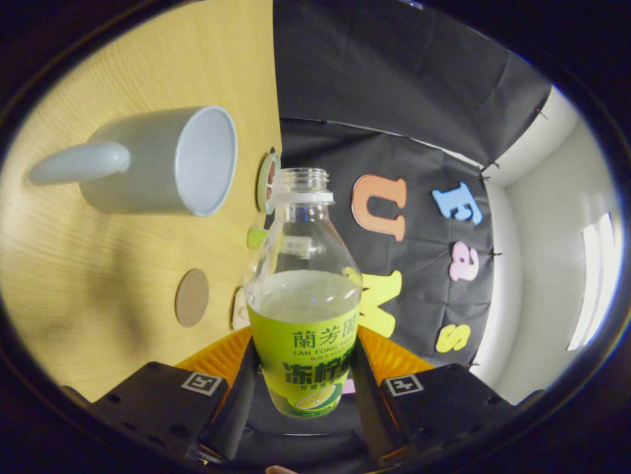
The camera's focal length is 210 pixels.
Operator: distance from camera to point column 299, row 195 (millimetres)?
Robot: Estimated at 97 mm.
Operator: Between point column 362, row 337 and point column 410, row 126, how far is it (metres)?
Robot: They're about 1.201 m apart.
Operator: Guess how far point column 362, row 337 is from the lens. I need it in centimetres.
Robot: 11.2 cm from the camera.
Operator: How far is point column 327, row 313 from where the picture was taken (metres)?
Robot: Looks like 0.086 m.
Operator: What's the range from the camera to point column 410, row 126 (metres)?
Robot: 0.909 m.
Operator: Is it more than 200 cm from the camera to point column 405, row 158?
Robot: no
